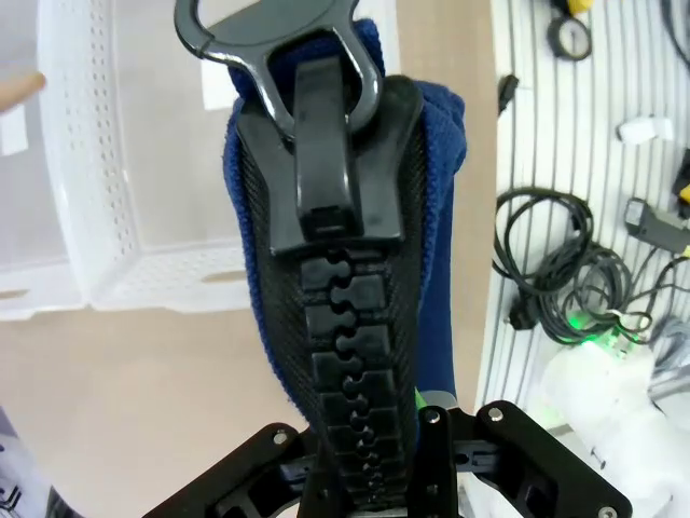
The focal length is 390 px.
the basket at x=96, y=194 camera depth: 231 mm
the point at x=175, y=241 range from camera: 287 mm
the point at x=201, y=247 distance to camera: 287 mm
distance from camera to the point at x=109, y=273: 241 mm
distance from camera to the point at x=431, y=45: 251 mm
